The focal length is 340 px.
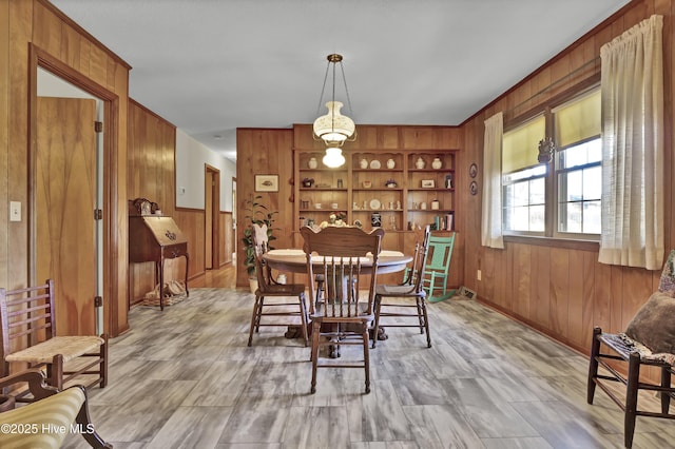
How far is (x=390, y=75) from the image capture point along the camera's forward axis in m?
3.55

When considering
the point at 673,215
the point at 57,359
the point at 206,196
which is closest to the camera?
the point at 57,359

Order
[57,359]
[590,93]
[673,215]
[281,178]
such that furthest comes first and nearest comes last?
[281,178] → [590,93] → [673,215] → [57,359]

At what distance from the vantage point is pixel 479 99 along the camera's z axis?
4266 mm

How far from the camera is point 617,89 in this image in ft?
7.81

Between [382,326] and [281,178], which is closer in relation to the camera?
[382,326]

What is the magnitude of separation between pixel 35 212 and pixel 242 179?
329 cm

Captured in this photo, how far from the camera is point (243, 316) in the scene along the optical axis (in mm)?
3854

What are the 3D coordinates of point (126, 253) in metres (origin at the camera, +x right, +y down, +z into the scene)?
(-2.04, 0.28, 3.32)

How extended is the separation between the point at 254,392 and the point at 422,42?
9.65 ft

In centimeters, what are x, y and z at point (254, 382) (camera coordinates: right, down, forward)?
(-54, 104, 226)

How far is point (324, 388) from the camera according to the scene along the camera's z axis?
7.14ft

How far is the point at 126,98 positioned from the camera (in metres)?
3.34

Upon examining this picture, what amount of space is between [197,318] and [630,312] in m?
3.83

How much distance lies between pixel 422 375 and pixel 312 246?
1.19m

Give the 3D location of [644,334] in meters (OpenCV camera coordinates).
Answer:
(1.56, 0.56, 1.74)

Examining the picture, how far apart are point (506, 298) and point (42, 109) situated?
4.93 meters

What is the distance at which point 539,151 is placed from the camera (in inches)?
126

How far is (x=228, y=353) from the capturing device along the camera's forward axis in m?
2.76

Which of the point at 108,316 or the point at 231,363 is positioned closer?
the point at 231,363

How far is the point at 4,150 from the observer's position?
6.83 feet

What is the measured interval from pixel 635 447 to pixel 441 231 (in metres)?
3.92
